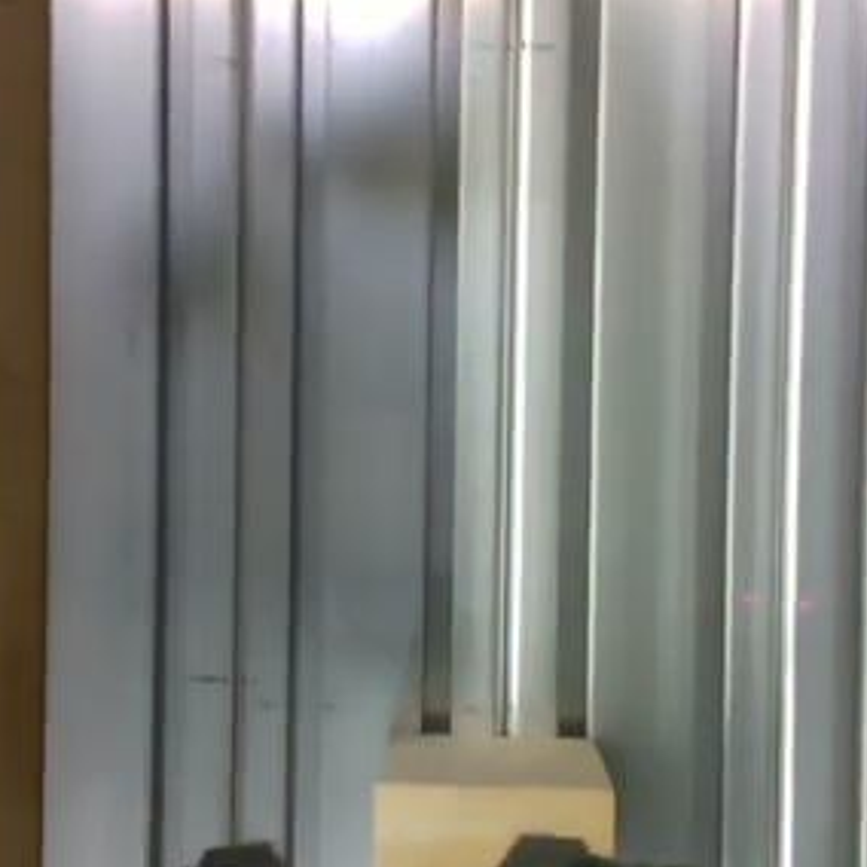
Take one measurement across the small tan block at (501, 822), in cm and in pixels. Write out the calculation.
Physical span ~ 5.8 cm
Edges: (377, 822), (612, 822)
Apparent span = 612 - 377 = 235 px
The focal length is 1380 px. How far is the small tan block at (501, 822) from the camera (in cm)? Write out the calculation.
Depth = focal length * physical span / apparent span = 1380 * 5.8 / 235 = 34.1 cm
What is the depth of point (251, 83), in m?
0.401
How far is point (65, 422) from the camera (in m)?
0.404
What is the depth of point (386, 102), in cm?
40.1
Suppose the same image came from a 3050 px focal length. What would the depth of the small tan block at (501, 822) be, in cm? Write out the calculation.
Depth = focal length * physical span / apparent span = 3050 * 5.8 / 235 = 75.3 cm
